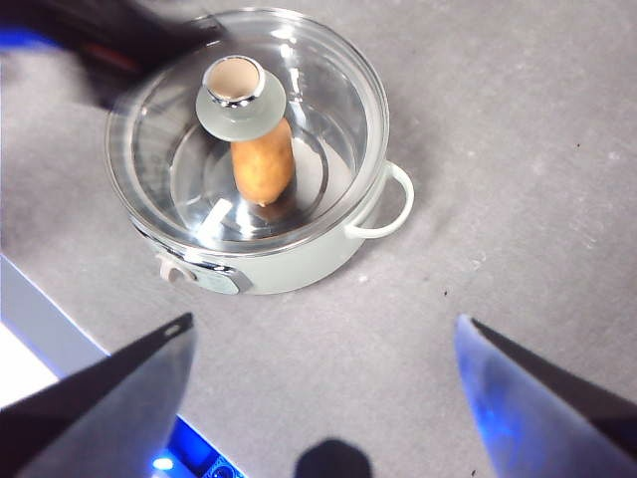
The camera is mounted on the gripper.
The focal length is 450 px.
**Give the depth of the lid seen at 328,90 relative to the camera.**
42.9 centimeters

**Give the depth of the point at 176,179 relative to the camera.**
45.8 centimeters

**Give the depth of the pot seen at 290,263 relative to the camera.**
37.4 centimeters

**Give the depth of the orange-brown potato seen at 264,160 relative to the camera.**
40.7 centimeters

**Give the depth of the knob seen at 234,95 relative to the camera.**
32.6 centimeters

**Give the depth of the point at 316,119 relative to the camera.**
46.5 centimeters

